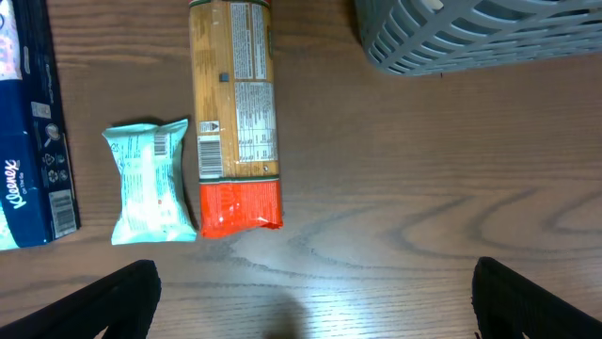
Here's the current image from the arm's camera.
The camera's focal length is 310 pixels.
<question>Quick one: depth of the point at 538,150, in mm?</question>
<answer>363 millimetres</answer>
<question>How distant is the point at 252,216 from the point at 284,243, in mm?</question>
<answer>58 millimetres</answer>
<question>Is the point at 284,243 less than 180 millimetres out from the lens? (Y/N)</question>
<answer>N</answer>
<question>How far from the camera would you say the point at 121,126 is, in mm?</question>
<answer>318 millimetres</answer>
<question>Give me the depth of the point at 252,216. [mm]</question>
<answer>318 millimetres</answer>
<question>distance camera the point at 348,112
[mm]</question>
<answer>347 millimetres</answer>
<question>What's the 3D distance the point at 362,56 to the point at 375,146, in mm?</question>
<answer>103 millimetres</answer>
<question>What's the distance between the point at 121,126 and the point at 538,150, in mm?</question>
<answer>475 millimetres</answer>
